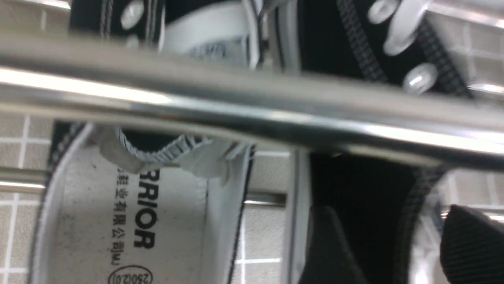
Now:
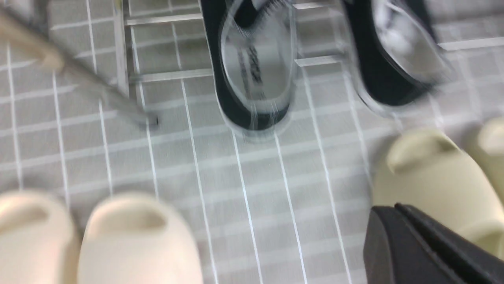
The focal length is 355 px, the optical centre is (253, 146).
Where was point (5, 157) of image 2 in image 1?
out of view
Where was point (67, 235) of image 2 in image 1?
out of view
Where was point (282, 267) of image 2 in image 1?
out of view
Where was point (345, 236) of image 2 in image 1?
out of view
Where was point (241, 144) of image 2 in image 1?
out of view
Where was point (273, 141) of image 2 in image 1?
out of view
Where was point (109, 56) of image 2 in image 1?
out of view
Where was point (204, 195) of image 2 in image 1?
out of view
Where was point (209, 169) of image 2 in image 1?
out of view
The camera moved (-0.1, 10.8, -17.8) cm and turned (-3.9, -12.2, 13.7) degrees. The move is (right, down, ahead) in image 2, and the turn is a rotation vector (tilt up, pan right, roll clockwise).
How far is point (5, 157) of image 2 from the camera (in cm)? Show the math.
In image 1: out of view, so can't triangulate
Depth by eye ≈ 39.5 cm
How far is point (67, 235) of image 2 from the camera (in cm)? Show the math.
In image 1: out of view, so can't triangulate
Depth by eye ≈ 37.0 cm
